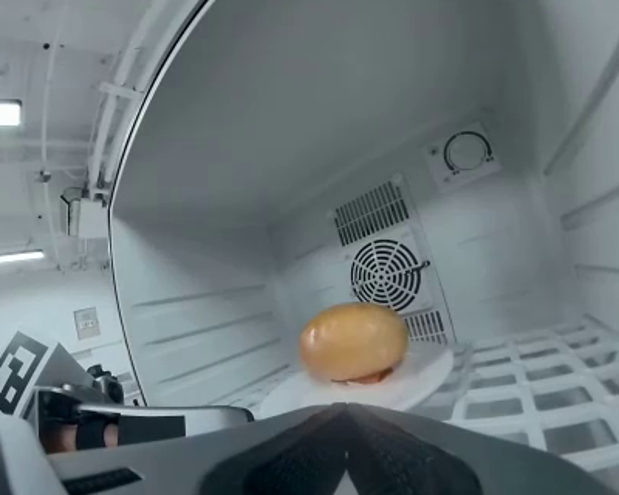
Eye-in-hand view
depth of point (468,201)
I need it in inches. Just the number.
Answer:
7.7
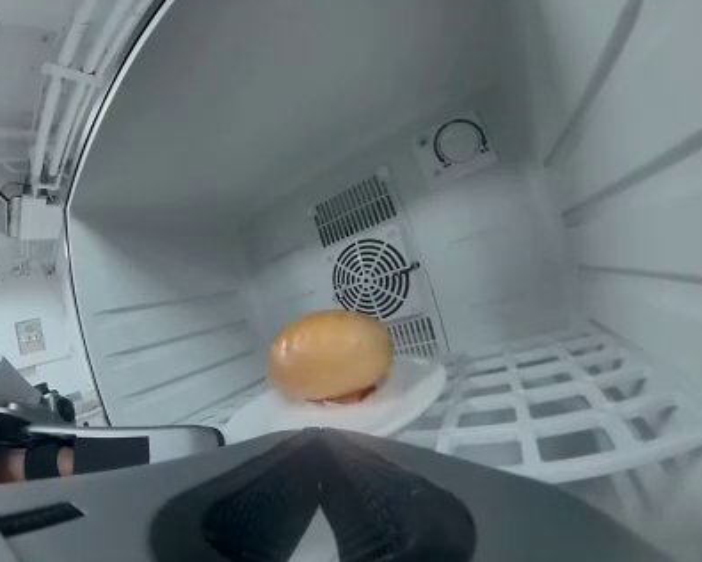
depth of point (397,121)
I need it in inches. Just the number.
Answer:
9.3
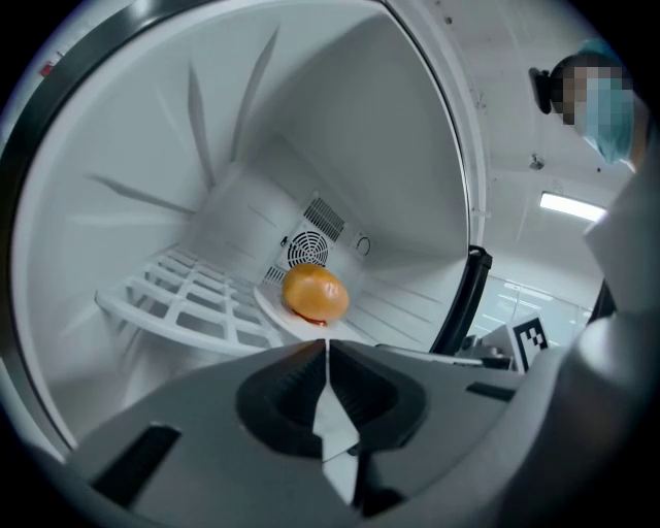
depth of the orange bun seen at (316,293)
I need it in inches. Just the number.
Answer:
6.2
